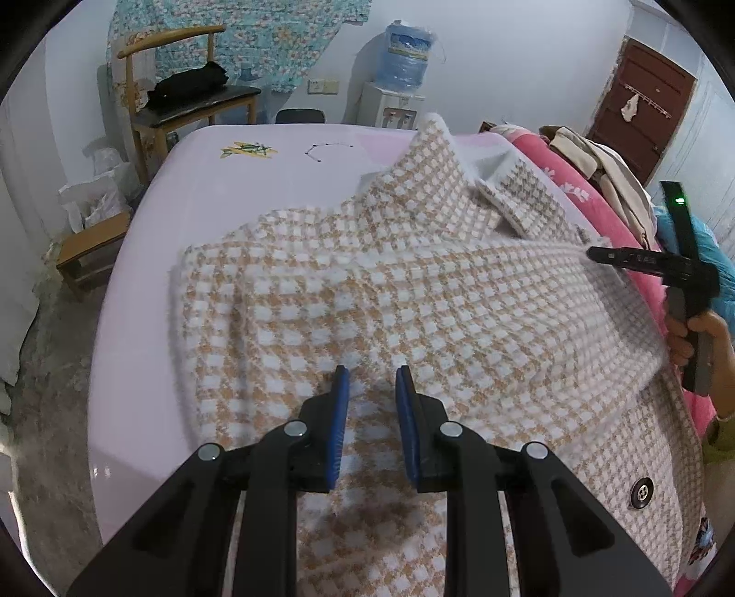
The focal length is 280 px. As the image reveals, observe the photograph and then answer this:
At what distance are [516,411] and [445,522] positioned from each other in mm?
66

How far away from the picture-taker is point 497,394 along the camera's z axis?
0.414 ft

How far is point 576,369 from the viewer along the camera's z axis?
140 mm

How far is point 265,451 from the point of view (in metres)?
0.07

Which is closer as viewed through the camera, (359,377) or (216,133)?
(359,377)

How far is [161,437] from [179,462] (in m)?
0.02

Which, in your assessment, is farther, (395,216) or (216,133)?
(216,133)

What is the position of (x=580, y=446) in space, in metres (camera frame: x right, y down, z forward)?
(0.121, 0.078, 0.111)

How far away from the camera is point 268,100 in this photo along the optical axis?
1.09 metres

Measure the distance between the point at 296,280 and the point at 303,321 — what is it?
23mm

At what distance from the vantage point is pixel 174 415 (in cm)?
11.2

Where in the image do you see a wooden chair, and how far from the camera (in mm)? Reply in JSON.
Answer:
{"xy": [200, 105], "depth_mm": 566}

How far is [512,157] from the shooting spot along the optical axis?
26.8 cm

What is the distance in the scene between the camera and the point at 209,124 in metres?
0.89

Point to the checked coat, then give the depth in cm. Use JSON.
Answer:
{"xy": [414, 294], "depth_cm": 14.6}

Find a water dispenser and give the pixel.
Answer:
(394, 97)

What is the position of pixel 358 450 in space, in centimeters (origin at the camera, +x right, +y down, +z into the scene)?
(-0.3, 5.6, 10.2)

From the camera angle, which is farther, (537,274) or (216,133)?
(216,133)

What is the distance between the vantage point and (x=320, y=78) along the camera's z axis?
112.2 centimetres

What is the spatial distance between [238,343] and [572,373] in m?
0.19

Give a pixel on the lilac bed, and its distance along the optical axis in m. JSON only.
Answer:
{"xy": [152, 257], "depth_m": 0.165}

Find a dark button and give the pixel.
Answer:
(641, 492)
